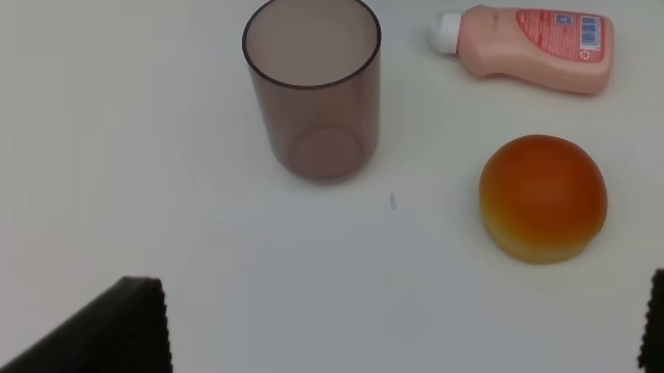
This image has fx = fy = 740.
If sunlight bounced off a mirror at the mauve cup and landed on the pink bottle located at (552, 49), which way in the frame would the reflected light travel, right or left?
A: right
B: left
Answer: A
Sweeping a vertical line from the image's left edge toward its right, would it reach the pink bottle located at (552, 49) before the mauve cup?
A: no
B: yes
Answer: A
